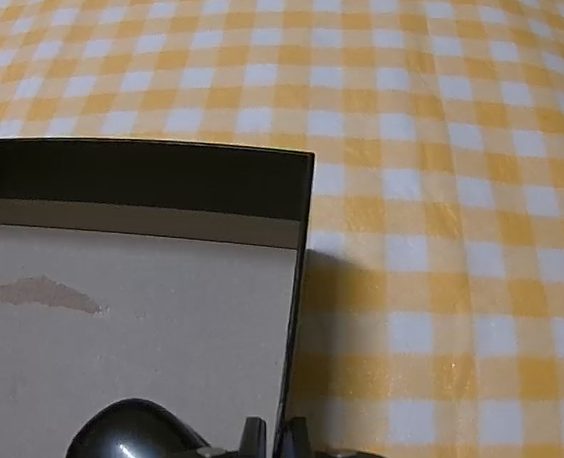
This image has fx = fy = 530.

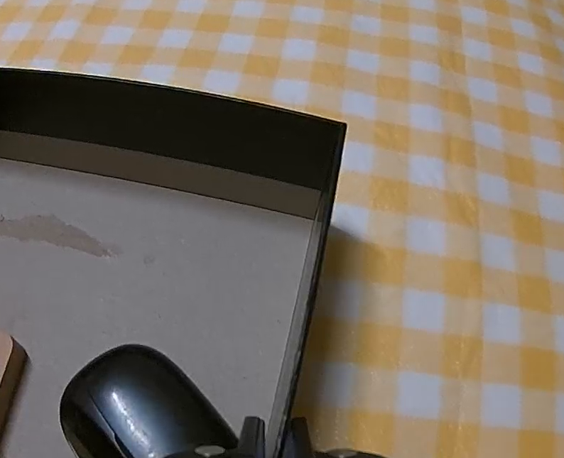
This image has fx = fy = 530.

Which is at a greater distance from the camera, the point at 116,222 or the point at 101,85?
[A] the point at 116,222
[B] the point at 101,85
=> [A] the point at 116,222
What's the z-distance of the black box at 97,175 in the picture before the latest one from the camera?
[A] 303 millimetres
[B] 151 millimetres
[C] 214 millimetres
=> [C] 214 millimetres
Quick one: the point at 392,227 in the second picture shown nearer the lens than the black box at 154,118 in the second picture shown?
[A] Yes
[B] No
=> [B] No
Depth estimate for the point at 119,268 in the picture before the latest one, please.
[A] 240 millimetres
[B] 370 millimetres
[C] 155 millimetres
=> [A] 240 millimetres
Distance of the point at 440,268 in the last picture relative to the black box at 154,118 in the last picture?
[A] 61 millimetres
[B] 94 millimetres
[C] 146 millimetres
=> [C] 146 millimetres
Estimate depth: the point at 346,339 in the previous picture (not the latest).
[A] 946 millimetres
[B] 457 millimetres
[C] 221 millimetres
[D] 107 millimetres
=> [C] 221 millimetres
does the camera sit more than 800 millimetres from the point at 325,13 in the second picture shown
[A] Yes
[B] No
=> [B] No
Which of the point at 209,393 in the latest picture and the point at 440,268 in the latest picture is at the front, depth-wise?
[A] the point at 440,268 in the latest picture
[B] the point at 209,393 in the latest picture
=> [B] the point at 209,393 in the latest picture
